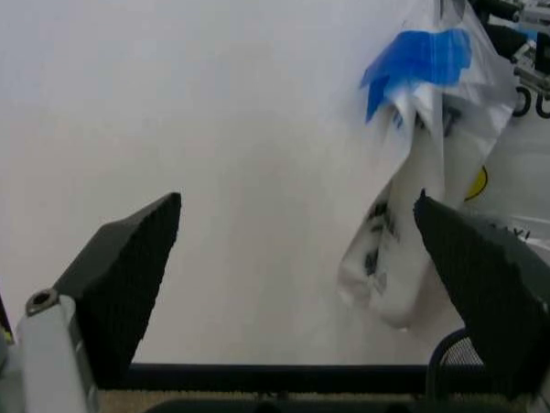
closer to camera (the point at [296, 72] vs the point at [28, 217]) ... point at [296, 72]
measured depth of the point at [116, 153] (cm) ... 48.7
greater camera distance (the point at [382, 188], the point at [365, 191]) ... point at [365, 191]
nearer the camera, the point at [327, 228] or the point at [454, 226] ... point at [454, 226]
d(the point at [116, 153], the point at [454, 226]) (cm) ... 50.9
